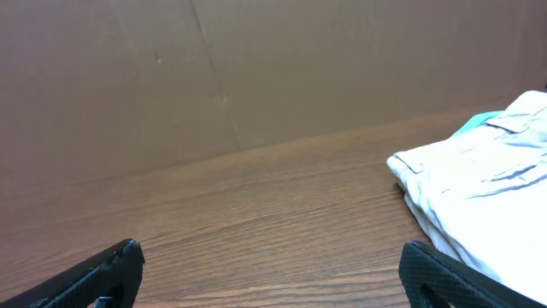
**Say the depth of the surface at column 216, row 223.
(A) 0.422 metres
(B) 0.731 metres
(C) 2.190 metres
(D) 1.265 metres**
(A)

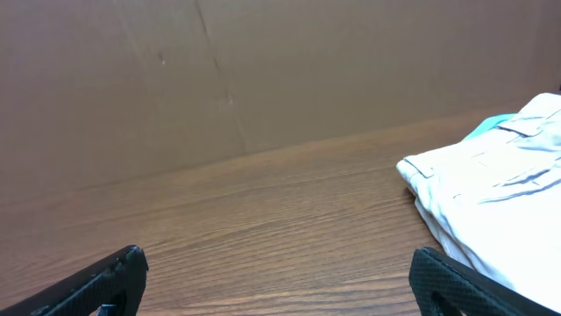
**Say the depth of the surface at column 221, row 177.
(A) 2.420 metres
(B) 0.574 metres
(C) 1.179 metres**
(B)

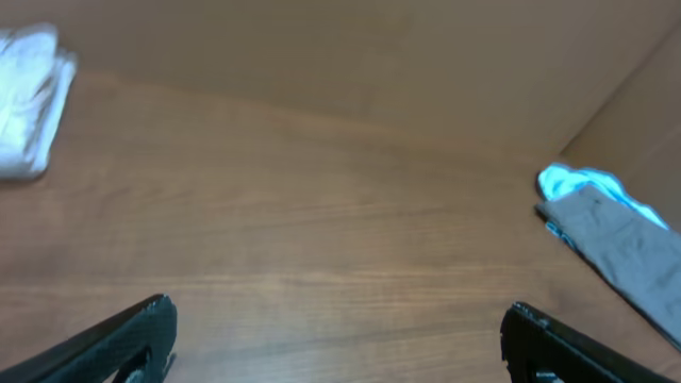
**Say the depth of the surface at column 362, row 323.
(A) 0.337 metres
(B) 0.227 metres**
(A)

